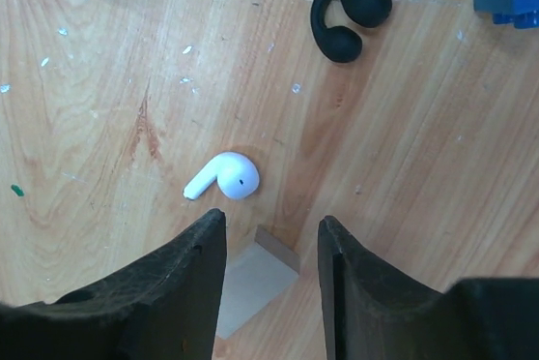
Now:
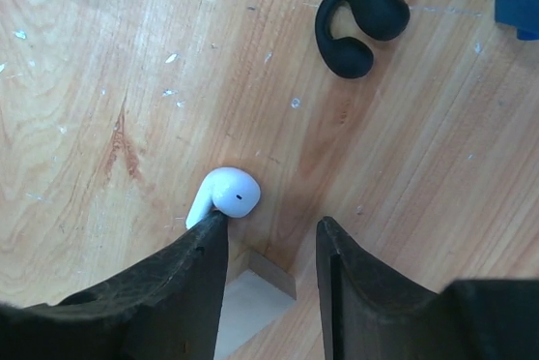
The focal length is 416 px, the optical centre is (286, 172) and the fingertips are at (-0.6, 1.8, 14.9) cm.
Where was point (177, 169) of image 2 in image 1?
[192, 150]
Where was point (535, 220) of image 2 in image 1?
[527, 200]
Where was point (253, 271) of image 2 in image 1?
[259, 244]
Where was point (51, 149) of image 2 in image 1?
[85, 132]
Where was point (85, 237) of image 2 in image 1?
[111, 214]
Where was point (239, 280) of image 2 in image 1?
[244, 254]
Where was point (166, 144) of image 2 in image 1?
[183, 127]
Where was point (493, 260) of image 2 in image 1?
[489, 241]
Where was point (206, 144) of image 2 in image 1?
[217, 127]
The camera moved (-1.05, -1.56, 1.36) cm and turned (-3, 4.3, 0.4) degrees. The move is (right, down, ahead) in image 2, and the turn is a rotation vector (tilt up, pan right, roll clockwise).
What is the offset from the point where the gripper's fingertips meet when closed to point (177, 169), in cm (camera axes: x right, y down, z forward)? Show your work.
In image 1: (192, 150)
Lens distortion: small
Without the rotation = (192, 150) rotated by (3, -4.3, -0.4) degrees = (158, 128)
Shift in y = 128 - 169 = -41 px
Pixels from centre = 128 - 172 = -44 px
Depth = (focal length × move down - pixels from centre × move ahead) / shift = (416 × (-1.56) - (-44) × 1.36) / (-41) = (-648.96 - (-59.84)) / (-41) = -589.12 / (-41) = 14.4 cm
Right of the camera = (x - centre x) × depth / focal length = (177 - 286) × 14.4 / 416 = -3.8 cm
Down from the camera = (y - centre y) × depth / focal length = (169 - 172) × 14.4 / 416 = -0.1 cm
Offset = (right, down, depth) - fingertips = (-3.8, -0.1, 14.4) - (-0.6, 1.8, 14.9) = (-3.2, -1.9, -0.5) cm
Would closing now pinch that exact spot? maybe
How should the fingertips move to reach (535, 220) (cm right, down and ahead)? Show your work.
In image 1: (527, 200)
Lens distortion: small
Without the rotation = (527, 200) rotated by (3, -4.3, -0.4) degrees = (487, 176)
Shift in x = 487 - 535 = -48 px
Pixels from centre = 487 - 286 = 201 px
Depth = (focal length × move right - pixels from centre × move ahead) / shift = (416 × (-1.05) - 201 × 1.36) / (-48) = (-436.8 - 273.36) / (-48) = -710.16 / (-48) = 14.8 cm
Right of the camera = (x - centre x) × depth / focal length = (535 - 286) × 14.8 / 416 = 8.9 cm
Down from the camera = (y - centre y) × depth / focal length = (220 - 172) × 14.8 / 416 = 1.7 cm
Offset = (right, down, depth) - fingertips = (8.9, 1.7, 14.8) - (-0.6, 1.8, 14.9) = (9.5, -0.1, -0.1) cm
Would closing now pinch that exact spot? no
